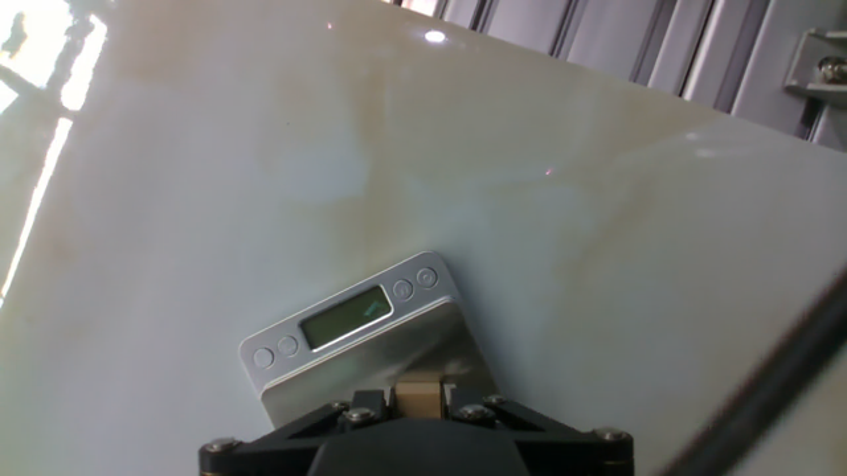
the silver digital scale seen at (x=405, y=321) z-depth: 27.0 centimeters.
